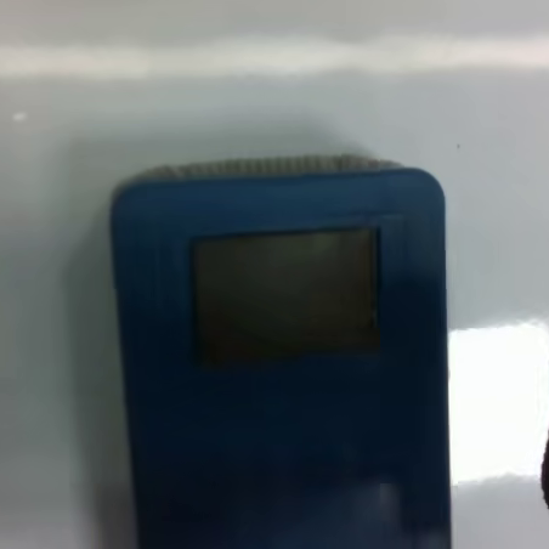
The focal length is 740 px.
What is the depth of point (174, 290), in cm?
11.9
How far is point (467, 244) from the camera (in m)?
0.154
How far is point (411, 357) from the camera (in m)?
0.124
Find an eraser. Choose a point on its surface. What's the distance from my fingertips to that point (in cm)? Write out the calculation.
Where the fingertips would meet: pixel (242, 454), depth: about 12.0 cm
Eraser: pixel (279, 367), depth: about 12.1 cm
Ahead = object depth - fingertip depth = 12.1 - 12.0 = 0.1 cm
Right of the fingertips: about 0.6 cm
Down from the fingertips: about -1.4 cm
Distance = sqrt(ahead^2 + right^2 + down^2) = sqrt(0.1^2 + 0.6^2 + (-1.4)^2) = 1.5 cm
